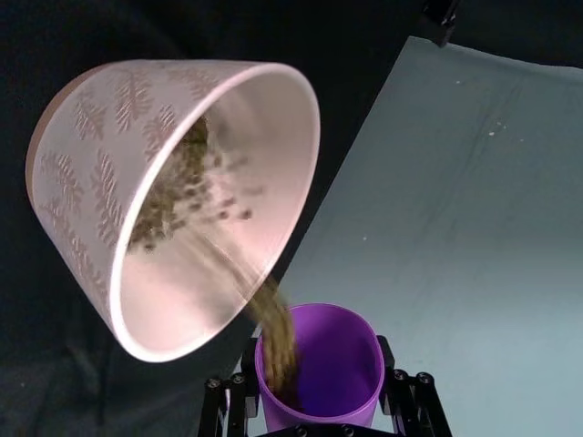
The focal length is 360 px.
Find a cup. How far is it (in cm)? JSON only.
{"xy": [180, 296], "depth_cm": 18.7}
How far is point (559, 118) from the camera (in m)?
0.724
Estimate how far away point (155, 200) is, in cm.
19.5
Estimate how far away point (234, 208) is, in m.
0.220
